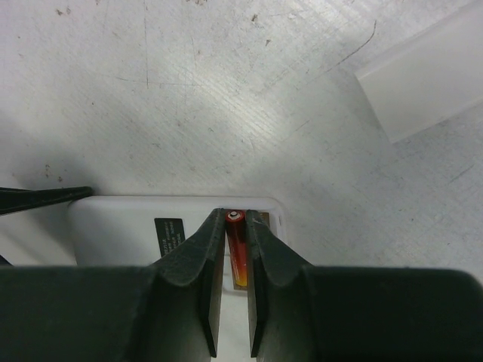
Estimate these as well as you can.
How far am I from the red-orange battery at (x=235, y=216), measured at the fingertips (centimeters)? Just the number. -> 1
